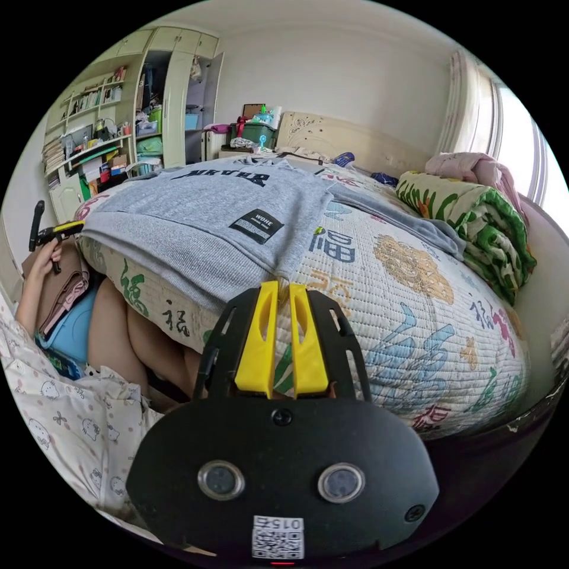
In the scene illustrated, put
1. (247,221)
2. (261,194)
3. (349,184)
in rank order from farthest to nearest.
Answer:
(349,184) → (261,194) → (247,221)

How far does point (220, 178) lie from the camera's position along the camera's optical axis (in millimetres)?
633

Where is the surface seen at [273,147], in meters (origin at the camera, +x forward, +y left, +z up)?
(2.620, 0.164, 2.824)

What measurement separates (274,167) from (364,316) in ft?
3.447

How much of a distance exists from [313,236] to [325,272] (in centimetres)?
13.1

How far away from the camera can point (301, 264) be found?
0.328 meters

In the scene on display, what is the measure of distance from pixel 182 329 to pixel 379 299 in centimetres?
44.6

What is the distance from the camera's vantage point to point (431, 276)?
389mm

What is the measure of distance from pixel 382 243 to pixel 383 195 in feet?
3.496

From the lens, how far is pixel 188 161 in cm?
305.8

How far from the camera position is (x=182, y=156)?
272.3cm

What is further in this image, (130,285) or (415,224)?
(415,224)

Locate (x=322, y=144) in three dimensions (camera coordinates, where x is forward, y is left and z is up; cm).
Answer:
(239.9, -75.5, 273.2)

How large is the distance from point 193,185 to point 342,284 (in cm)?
65.9

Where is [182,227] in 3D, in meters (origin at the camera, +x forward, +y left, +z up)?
(0.304, 0.208, 0.132)

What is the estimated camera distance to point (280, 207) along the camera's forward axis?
1.526ft

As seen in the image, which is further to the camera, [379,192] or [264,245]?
[379,192]

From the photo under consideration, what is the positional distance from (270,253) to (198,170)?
34.62 inches

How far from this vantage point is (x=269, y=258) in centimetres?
28.9

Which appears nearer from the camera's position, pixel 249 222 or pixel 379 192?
pixel 249 222

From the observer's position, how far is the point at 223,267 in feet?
0.864

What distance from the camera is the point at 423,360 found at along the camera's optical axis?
0.246m

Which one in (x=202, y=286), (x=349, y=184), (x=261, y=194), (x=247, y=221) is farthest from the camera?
(x=349, y=184)
